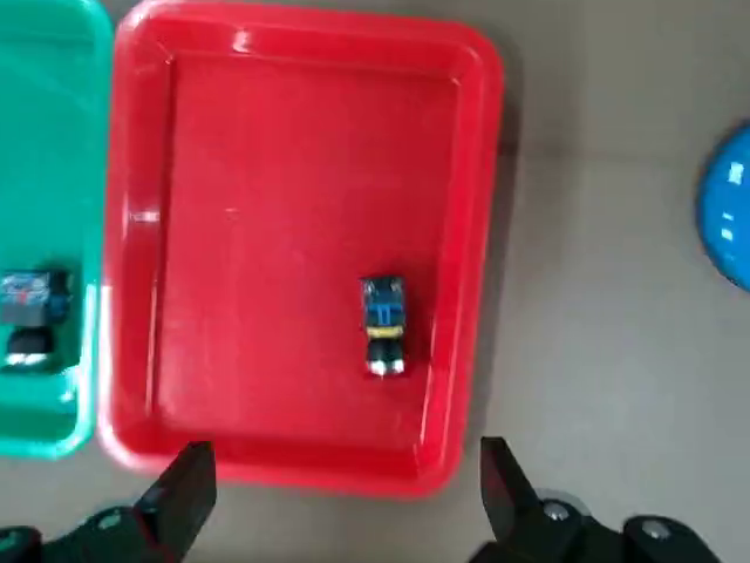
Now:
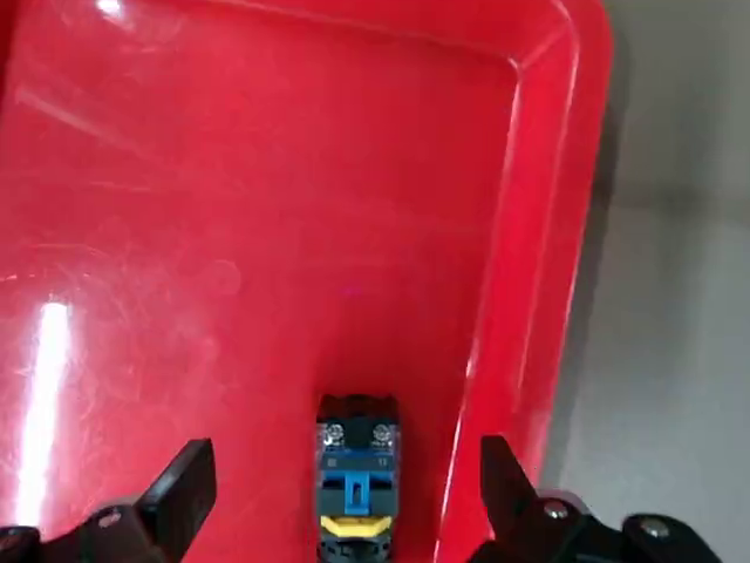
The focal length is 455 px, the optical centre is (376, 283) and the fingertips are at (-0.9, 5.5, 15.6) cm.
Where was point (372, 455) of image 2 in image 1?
[390, 295]
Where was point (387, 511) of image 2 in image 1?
[400, 323]
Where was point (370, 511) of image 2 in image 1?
[391, 324]
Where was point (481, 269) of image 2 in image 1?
[443, 201]
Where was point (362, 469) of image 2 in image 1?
[385, 302]
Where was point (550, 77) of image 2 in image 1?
[473, 91]
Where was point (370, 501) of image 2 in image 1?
[391, 319]
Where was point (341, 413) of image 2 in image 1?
[373, 277]
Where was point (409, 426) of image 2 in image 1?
[410, 290]
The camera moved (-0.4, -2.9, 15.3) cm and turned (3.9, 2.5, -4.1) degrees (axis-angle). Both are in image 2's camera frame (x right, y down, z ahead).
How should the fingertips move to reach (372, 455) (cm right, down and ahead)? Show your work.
Same point in image 1: (390, 295)
Lens distortion: small
With the camera's turn undone = (390, 295) rotated by (-3.9, -2.5, 4.1) degrees = (368, 326)
Shift in y = 326 - 455 = -129 px
Pixels from centre = 326 - 283 = 43 px
Depth = (focal length * move down - pixels from centre * move ahead) / shift = (455 * (-2.9) - 43 * 15.3) / (-129) = (-1319.5 - 657.9) / (-129) = -1977.4 / (-129) = 15.3 cm
Right of the camera = (x - centre x) * depth / focal length = (372 - 376) * 15.3 / 455 = -0.1 cm
Down from the camera = (y - centre y) * depth / focal length = (455 - 283) * 15.3 / 455 = 5.8 cm
Offset = (right, down, depth) - fingertips = (-0.1, 5.8, 15.3) - (-0.9, 5.5, 15.6) = (0.8, 0.3, -0.3) cm
Is that point where the fingertips would close? yes
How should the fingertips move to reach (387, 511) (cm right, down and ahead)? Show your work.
Same point in image 1: (400, 323)
Lens distortion: small
With the camera's turn undone = (400, 323) rotated by (-3.9, -2.5, 4.1) degrees = (376, 355)
Shift in y = 355 - 511 = -156 px
Pixels from centre = 355 - 283 = 72 px
Depth = (focal length * move down - pixels from centre * move ahead) / shift = (455 * (-2.9) - 72 * 15.3) / (-156) = (-1319.5 - 1101.6) / (-156) = -2421.1 / (-156) = 15.5 cm
Right of the camera = (x - centre x) * depth / focal length = (387 - 376) * 15.5 / 455 = 0.4 cm
Down from the camera = (y - centre y) * depth / focal length = (511 - 283) * 15.5 / 455 = 7.8 cm
Offset = (right, down, depth) - fingertips = (0.4, 7.8, 15.5) - (-0.9, 5.5, 15.6) = (1.3, 2.3, -0.1) cm
Is that point where the fingertips would close? no
